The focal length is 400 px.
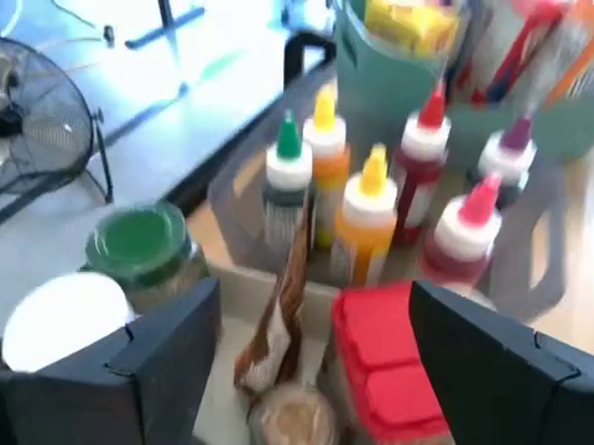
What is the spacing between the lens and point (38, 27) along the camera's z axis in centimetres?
270.1

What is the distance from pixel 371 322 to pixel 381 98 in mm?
209

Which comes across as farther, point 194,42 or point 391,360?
point 194,42

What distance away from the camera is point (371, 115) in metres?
0.34

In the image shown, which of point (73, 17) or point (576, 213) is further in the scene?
point (73, 17)

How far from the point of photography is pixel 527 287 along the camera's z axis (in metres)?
0.29

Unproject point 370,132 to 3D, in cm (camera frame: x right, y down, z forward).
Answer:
(6.3, -7.8, 35.1)

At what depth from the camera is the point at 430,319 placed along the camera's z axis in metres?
0.10

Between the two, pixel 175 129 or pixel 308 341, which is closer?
pixel 308 341

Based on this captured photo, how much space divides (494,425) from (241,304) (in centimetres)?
21.1

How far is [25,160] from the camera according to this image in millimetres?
1438

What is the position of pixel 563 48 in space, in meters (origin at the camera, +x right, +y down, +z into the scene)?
(0.207, -0.135, 0.321)

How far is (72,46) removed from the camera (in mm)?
2496

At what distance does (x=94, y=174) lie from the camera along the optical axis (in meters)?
1.62

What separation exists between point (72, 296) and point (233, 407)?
0.399ft

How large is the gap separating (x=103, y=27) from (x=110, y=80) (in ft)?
2.51

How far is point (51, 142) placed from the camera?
142.6 centimetres
